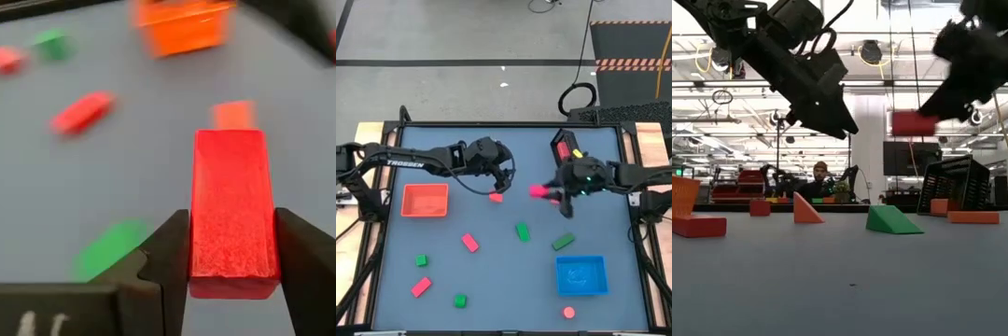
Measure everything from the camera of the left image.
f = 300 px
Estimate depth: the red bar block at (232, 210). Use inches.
Around 3.8 inches
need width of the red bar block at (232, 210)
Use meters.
Around 0.026 meters
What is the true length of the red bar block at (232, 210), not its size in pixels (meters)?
Around 0.060 meters
